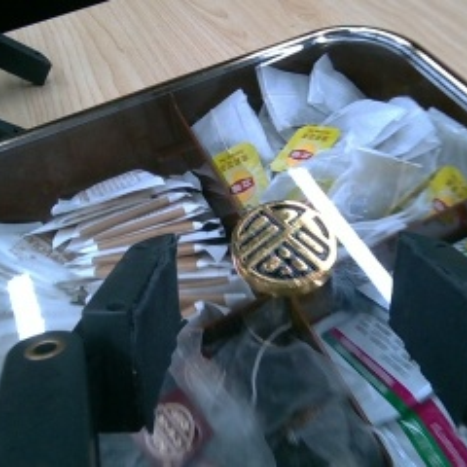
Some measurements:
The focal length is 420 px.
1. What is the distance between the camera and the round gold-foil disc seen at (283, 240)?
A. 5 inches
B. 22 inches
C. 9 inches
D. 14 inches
A. 5 inches
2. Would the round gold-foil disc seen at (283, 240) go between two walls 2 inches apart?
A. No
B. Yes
B. Yes
